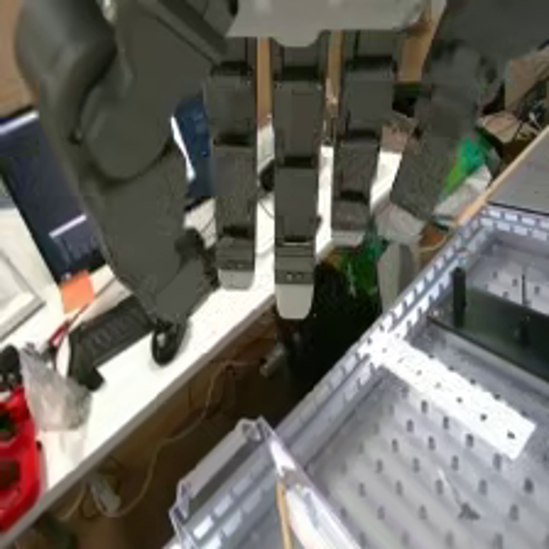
How far is the spot at column 265, row 412 from the spot at column 535, row 341, in meters?
1.24
If I'm looking through this camera, how far away is the spot at column 18, row 82, in meters?
2.02
is the spot at column 265, row 412 closer than 3.3 m to the camera
(yes/no)
Yes.
What distance separates the spot at column 140, row 430 from the camera, in meters?
1.64
Check which of the spot at column 310, row 523 and the spot at column 535, row 341 is farther from the camera.
spot at column 535, row 341
Does the spot at column 530, row 400 or the spot at column 145, row 486 sit farther from the camera?
spot at column 145, row 486
